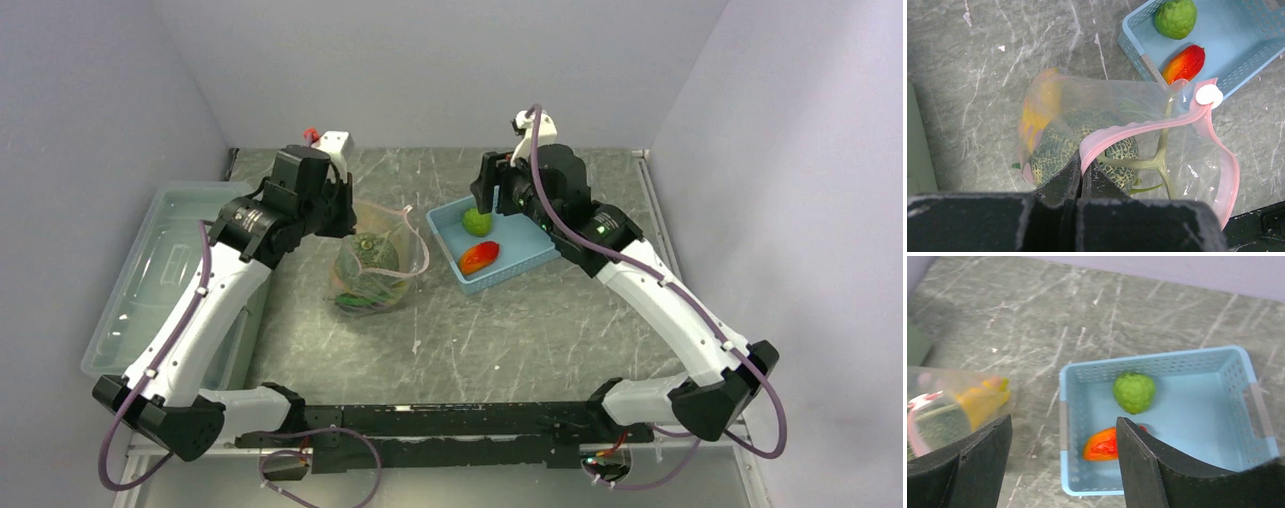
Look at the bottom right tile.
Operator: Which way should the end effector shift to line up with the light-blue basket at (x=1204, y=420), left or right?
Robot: Right, judging by the image.
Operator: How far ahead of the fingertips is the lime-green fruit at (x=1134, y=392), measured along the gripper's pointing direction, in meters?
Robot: 0.18 m more.
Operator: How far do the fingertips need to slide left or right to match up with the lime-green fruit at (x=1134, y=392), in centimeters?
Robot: For the lime-green fruit at (x=1134, y=392): 10 cm right.
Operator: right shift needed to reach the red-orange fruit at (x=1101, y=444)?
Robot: Yes
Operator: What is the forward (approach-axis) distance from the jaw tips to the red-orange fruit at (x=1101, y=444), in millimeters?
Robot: I'd say 124 mm.
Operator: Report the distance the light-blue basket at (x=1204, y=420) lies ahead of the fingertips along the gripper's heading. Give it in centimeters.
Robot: About 17 cm.
